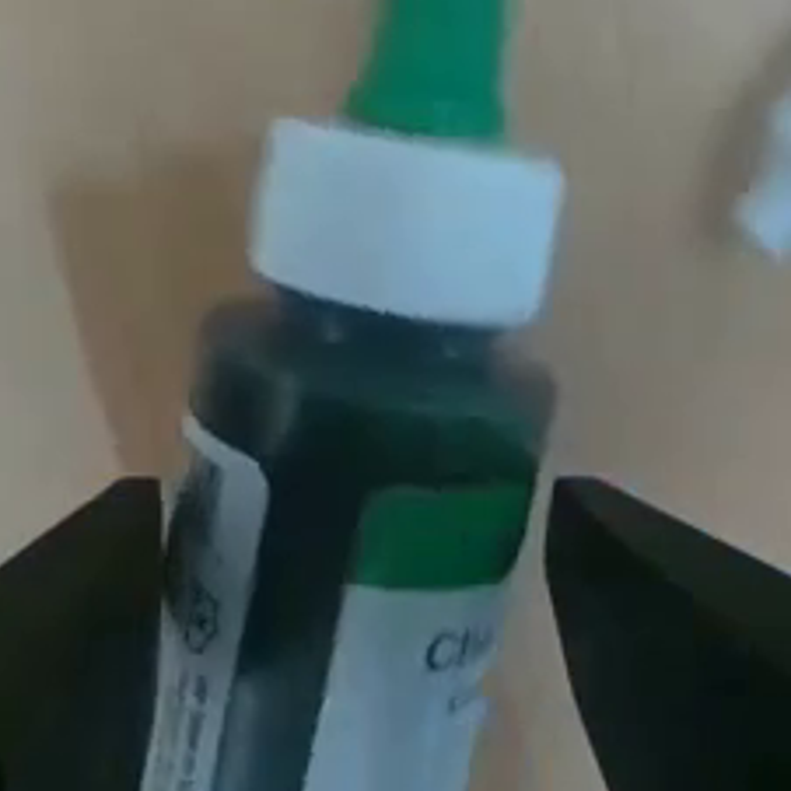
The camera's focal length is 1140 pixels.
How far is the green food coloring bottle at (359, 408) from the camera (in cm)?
10.2
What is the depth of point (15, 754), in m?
0.06
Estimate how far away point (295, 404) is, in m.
0.10
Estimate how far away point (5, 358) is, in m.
0.13
